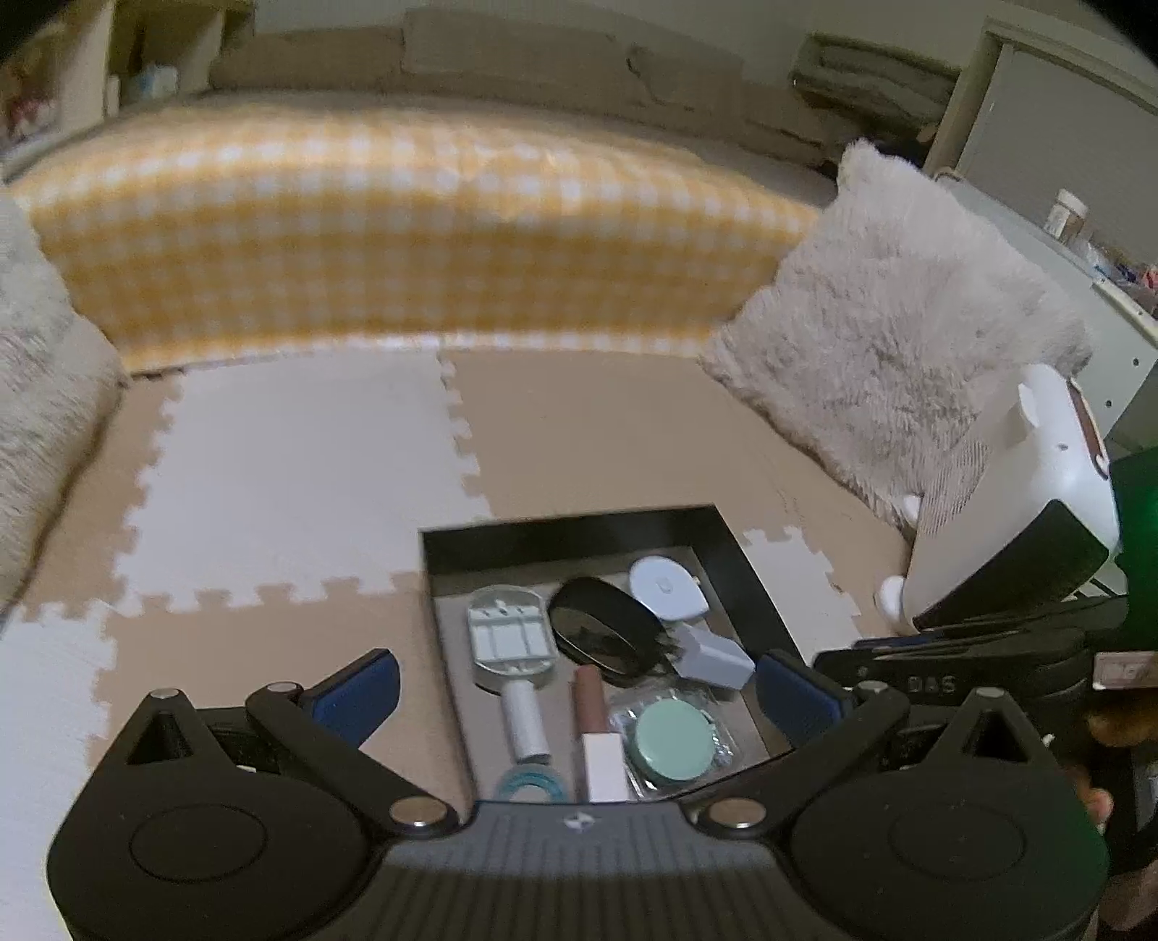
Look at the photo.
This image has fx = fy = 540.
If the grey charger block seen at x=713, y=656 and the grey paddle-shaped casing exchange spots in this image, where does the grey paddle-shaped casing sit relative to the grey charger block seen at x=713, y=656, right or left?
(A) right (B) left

A

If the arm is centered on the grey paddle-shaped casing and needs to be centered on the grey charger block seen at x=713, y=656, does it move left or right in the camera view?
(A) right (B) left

A

